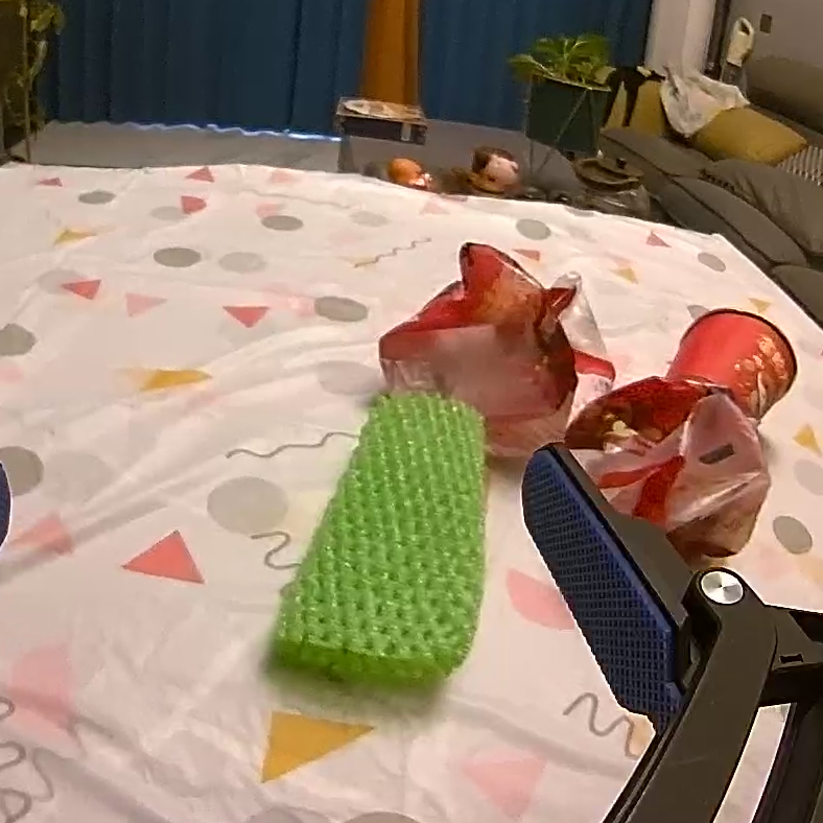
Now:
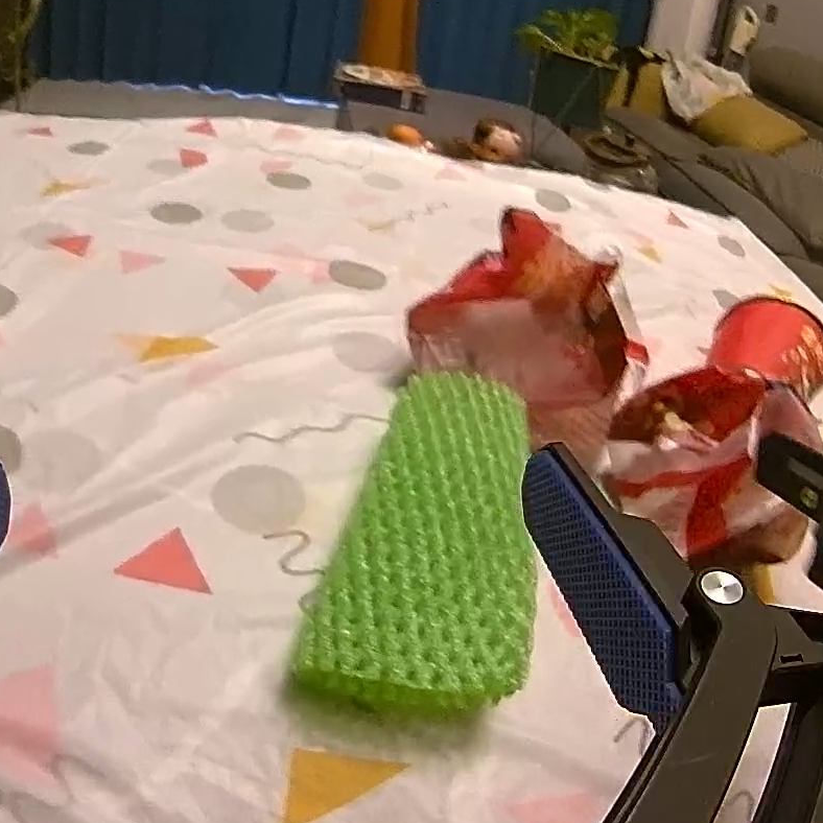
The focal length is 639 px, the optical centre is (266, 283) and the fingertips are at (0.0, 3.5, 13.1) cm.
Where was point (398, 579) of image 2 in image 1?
[359, 566]
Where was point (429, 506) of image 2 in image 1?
[389, 505]
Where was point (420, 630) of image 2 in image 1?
[377, 608]
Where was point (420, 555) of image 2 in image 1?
[379, 545]
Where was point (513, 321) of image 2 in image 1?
[477, 344]
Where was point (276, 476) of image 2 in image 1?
[263, 486]
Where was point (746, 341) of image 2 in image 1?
[702, 352]
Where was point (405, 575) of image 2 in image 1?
[366, 563]
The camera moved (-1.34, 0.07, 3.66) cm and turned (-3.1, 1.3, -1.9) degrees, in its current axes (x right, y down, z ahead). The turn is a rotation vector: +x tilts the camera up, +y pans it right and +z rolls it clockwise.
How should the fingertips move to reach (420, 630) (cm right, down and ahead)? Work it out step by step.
In image 1: (377, 608)
Lens distortion: too large to triangulate
Estimated depth: about 14.7 cm
Right of the camera: about 4.1 cm
Down from the camera: about 9.2 cm
From the fingertips = (right, down, depth) - fingertips = (4.1, 9.2, 14.7) - (0.0, 3.5, 13.1) = (4.1, 5.7, 1.6) cm
Is that point where the fingertips would close? no
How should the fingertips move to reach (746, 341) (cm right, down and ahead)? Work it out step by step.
In image 1: (702, 352)
Lens distortion: too large to triangulate
Estimated depth: about 24.4 cm
Right of the camera: about 23.3 cm
Down from the camera: about 2.8 cm
From the fingertips = (right, down, depth) - fingertips = (23.3, 2.8, 24.4) - (0.0, 3.5, 13.1) = (23.3, -0.7, 11.3) cm
Is that point where the fingertips would close? no
